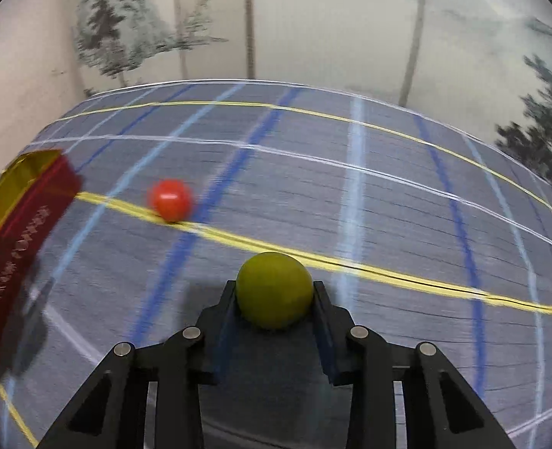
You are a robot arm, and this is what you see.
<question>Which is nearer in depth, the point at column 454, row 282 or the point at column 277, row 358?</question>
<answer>The point at column 277, row 358</answer>
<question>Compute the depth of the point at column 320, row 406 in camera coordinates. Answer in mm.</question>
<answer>~88mm</answer>
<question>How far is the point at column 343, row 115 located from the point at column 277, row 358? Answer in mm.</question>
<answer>~295mm</answer>
